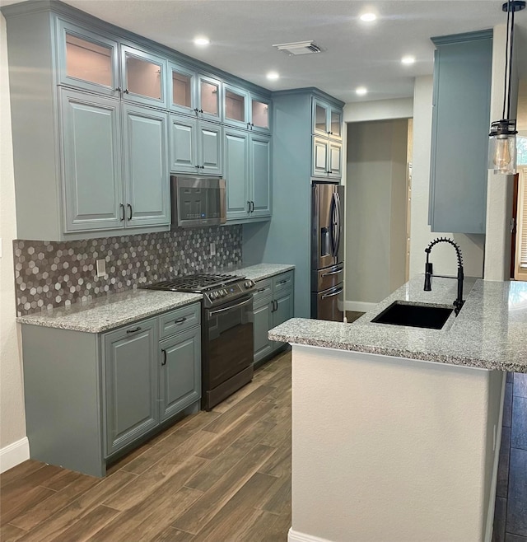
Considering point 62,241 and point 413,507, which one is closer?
point 413,507

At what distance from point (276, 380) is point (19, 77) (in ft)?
9.98

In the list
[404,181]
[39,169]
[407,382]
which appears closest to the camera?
[407,382]

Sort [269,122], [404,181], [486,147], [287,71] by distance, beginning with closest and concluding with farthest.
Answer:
[486,147] → [287,71] → [269,122] → [404,181]

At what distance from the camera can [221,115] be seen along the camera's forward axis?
15.2 ft

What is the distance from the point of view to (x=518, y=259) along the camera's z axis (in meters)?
10.9

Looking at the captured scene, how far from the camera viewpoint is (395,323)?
346 centimetres

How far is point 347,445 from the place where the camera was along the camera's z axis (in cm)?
223

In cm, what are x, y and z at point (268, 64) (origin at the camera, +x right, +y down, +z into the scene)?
(4, -167, 441)

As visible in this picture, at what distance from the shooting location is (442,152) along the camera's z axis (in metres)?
3.84

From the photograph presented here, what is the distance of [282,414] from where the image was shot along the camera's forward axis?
13.1 feet

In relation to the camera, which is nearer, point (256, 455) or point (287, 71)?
point (256, 455)

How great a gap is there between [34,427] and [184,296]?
1.25 m

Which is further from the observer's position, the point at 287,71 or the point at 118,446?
the point at 287,71

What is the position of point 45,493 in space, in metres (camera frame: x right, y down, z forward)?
(-1.17, 1.20, 2.93)

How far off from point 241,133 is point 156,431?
2774 mm

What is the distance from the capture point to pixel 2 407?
3162mm

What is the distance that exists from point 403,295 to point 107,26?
2.54m

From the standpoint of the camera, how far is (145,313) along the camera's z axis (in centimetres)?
331

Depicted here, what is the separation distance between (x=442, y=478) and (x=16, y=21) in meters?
3.16

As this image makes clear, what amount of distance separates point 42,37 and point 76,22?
0.82 ft

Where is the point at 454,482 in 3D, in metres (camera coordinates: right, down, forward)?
(0.72, 0.80, 2.05)

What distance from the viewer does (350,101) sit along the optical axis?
6195 mm
